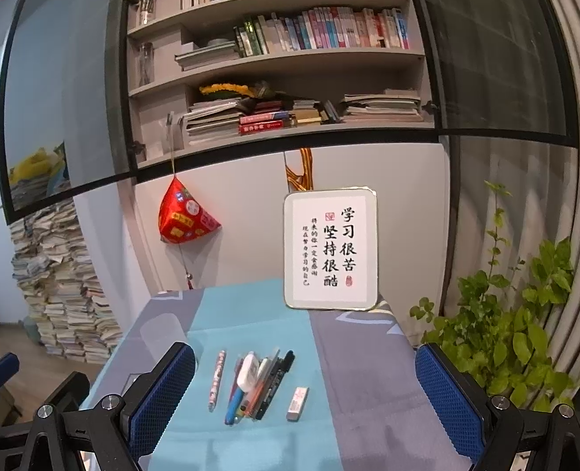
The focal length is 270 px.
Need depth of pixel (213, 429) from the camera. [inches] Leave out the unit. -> 11.0
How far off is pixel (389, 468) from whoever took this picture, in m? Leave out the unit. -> 0.196
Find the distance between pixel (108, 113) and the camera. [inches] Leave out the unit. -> 26.2
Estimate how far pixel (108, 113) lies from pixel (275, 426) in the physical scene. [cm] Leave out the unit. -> 93.6
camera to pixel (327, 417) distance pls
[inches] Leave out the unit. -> 11.2
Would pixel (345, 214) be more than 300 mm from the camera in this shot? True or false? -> true
